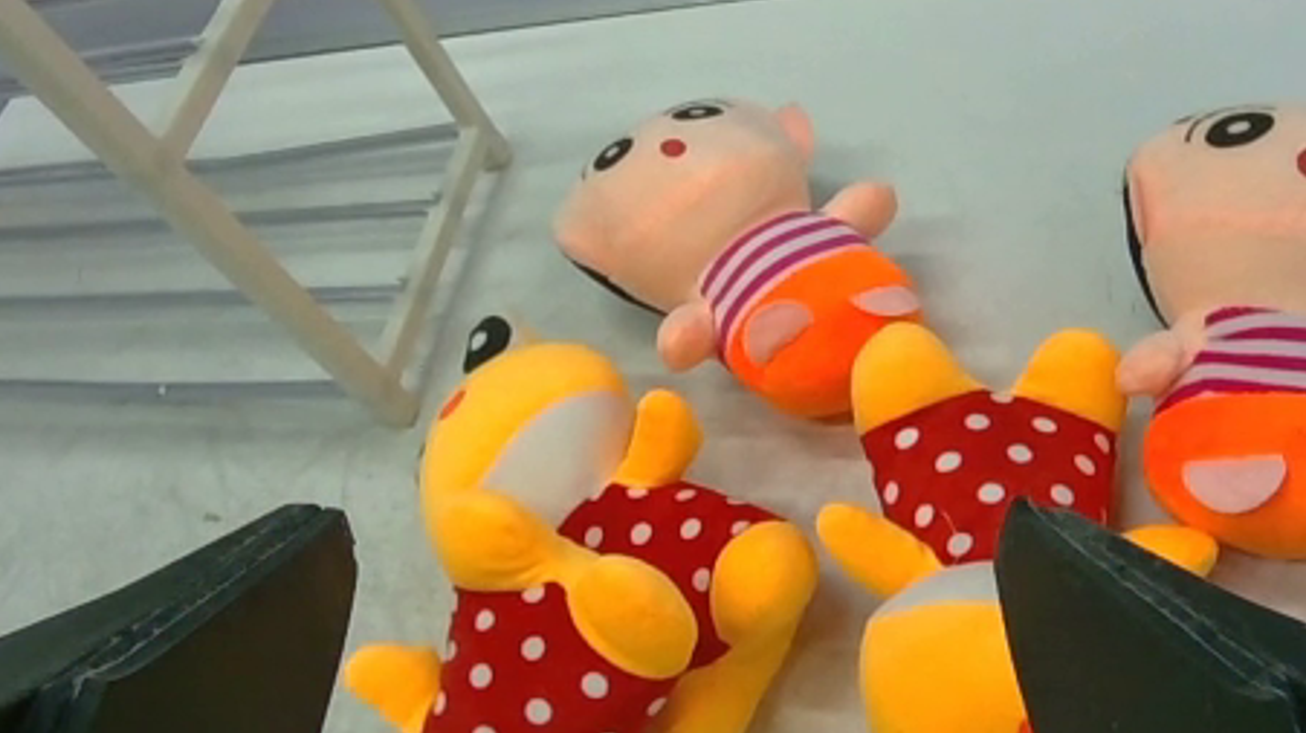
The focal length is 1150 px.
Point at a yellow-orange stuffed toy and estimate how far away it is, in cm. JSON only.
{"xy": [632, 598], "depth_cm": 35.2}
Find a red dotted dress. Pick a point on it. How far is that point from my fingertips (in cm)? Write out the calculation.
Where the fingertips would meet: at (652, 514), depth ≈ 14.9 cm
Red dotted dress: at (959, 459), depth ≈ 39.2 cm
Forward = object depth - fingertip depth = 39.2 - 14.9 = 24.3 cm
Right of the fingertips ≈ 10.1 cm
Down from the fingertips ≈ 1.2 cm
Distance = √(forward² + right² + down²) = √(24.3² + 10.1² + 1.2²) = 26.3 cm
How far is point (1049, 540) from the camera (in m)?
0.13
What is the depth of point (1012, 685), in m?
0.32
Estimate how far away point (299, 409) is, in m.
0.61
